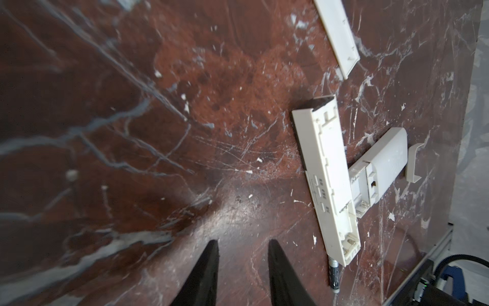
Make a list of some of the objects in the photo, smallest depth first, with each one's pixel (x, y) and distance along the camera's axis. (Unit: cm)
white plastic casing: [318, 129]; 12.4 cm
white plastic strip: [332, 13]; 14.5 cm
white plastic casing: [372, 175]; 18.5 cm
white plastic bracket: [411, 177]; 26.6 cm

